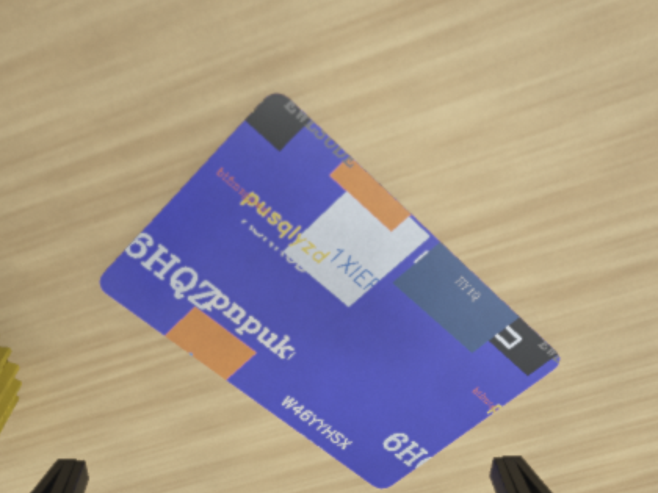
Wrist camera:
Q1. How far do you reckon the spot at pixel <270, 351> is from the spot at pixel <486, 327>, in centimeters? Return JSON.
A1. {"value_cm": 4.6}

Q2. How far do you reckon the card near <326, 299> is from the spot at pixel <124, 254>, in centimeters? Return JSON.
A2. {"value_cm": 4.1}

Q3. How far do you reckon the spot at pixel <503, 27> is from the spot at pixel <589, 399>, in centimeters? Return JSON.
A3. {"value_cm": 8.6}

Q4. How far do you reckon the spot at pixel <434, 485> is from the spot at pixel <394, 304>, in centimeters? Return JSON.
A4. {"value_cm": 5.5}

